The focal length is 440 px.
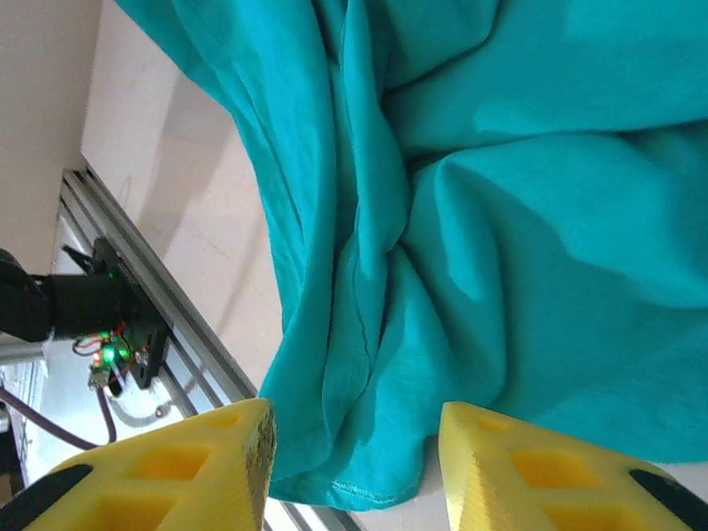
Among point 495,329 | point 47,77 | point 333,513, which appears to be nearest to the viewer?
point 495,329

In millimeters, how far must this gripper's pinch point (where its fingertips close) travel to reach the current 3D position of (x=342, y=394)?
101

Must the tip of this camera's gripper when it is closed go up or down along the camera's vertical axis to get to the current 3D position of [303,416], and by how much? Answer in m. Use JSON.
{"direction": "down", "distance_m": 0.034}

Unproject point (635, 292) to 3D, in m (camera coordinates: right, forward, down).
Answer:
(0.082, 0.125, 0.008)

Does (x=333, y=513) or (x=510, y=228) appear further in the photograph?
(x=333, y=513)

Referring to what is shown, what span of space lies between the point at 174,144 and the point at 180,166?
1.01 inches

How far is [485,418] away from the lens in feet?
0.266

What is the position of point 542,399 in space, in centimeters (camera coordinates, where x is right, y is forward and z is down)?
(6.4, 14.5, 4.5)

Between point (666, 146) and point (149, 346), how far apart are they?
37.5 cm

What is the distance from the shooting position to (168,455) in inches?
2.82

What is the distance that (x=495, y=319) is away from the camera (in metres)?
0.150

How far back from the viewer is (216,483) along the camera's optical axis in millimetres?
60

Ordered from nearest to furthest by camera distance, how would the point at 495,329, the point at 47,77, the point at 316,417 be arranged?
1. the point at 495,329
2. the point at 316,417
3. the point at 47,77

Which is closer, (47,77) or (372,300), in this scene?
(372,300)

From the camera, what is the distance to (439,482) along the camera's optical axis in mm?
177

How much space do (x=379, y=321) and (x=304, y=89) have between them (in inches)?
3.98

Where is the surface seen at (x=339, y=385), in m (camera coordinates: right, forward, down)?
(-0.006, 0.191, 0.053)

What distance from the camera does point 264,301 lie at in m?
0.265

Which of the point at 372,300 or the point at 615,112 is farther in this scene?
the point at 372,300

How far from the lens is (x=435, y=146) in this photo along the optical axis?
0.167 m

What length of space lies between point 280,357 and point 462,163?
0.352 feet

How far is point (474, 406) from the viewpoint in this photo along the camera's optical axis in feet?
0.284

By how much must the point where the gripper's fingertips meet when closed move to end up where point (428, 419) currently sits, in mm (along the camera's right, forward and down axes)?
(27, 67, 24)

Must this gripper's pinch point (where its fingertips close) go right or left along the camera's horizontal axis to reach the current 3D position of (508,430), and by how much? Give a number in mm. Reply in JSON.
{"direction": "right", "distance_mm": 26}

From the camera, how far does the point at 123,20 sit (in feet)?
1.487

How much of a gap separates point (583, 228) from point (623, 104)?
0.125 ft

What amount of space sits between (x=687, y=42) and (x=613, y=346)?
0.285 ft
